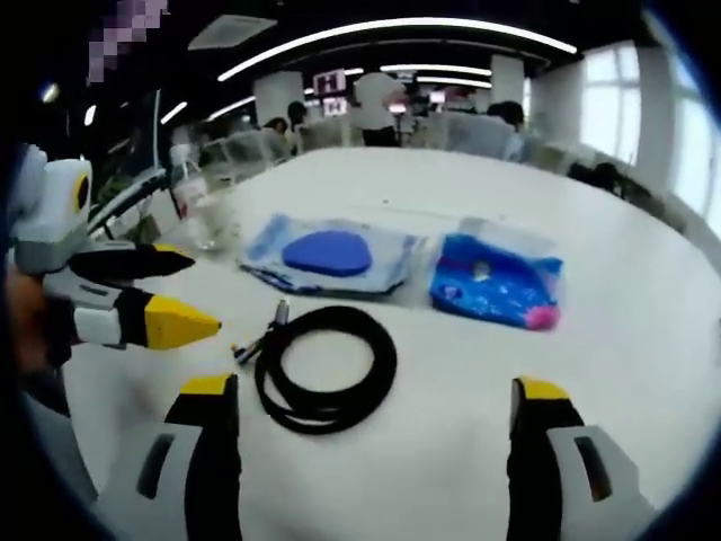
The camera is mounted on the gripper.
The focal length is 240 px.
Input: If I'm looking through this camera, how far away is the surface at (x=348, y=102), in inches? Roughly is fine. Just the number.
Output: 105
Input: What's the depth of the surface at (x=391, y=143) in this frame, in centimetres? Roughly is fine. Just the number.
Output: 245
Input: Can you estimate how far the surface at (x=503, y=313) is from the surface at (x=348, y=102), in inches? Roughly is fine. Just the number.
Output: 138
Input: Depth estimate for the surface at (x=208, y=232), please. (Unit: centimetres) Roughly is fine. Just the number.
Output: 28
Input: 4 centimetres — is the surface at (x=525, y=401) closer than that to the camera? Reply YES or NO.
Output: NO
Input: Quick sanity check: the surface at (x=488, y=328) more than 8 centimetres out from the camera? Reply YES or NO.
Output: YES
